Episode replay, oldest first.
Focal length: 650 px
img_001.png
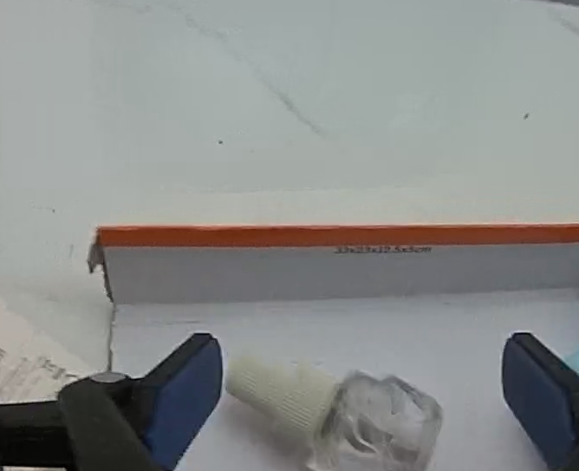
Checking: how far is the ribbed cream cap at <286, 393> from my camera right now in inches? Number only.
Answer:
8.7
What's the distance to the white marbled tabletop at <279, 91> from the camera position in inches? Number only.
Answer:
14.1
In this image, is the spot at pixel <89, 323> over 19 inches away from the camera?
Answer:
No.
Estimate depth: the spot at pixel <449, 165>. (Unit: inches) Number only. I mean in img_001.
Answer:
13.4
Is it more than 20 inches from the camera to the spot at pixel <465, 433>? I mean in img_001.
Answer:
No.
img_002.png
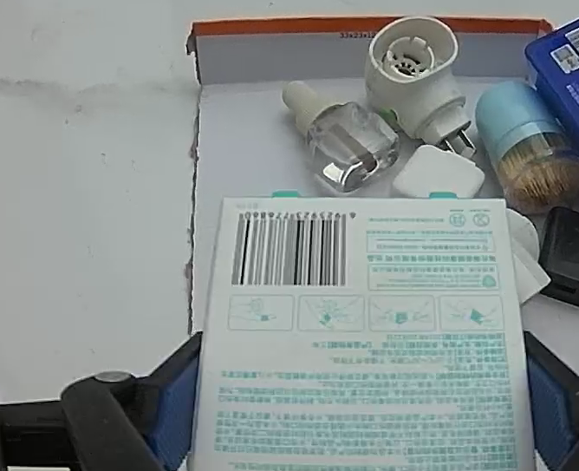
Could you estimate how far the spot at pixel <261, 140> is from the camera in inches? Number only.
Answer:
14.9
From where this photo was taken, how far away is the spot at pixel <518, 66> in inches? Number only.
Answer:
15.9
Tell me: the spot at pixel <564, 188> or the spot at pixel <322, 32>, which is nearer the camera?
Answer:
spot at pixel <564, 188>
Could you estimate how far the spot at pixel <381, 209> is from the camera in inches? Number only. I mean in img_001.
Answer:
12.3
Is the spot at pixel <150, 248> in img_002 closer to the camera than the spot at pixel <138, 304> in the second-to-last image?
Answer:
No.
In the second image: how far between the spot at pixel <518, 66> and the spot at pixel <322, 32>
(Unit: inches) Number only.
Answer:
5.3
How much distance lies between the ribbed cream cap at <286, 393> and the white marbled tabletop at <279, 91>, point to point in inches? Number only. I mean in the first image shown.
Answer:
7.5
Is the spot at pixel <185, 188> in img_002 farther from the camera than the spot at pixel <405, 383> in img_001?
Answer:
Yes.
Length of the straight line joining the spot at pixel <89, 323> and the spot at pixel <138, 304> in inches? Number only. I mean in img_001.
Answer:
0.9
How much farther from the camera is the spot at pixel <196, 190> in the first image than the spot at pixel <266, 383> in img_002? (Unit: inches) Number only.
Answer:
7.1
